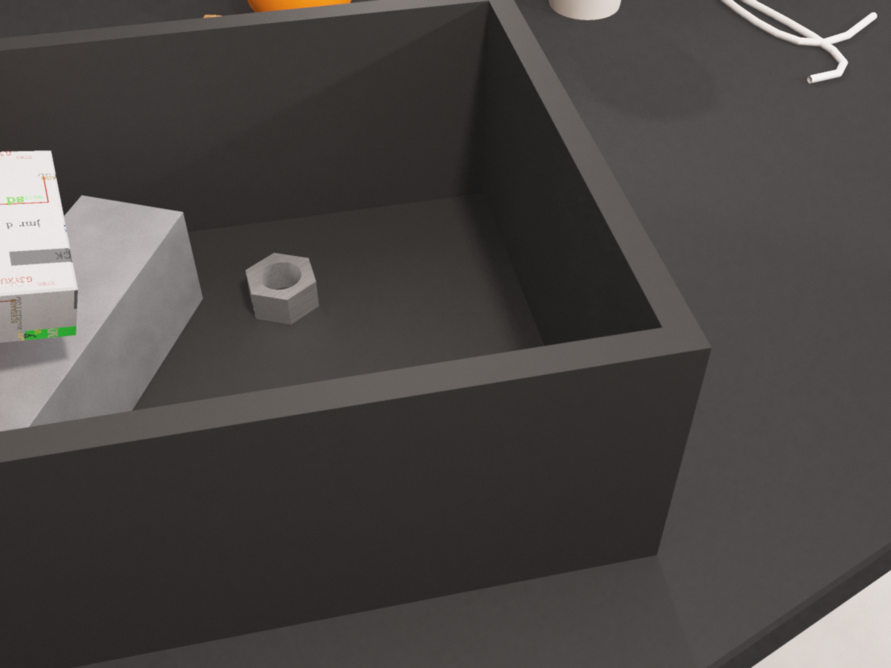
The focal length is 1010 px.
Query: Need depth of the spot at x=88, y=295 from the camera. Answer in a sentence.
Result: It's roughly 43.2 cm from the lens.
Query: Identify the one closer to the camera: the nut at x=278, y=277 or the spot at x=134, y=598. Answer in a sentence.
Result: The closer one is the spot at x=134, y=598.
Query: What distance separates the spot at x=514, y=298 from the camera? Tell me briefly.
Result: Close to 51.3 cm.
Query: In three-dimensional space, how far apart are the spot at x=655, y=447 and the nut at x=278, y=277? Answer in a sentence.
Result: It's about 23.5 cm.
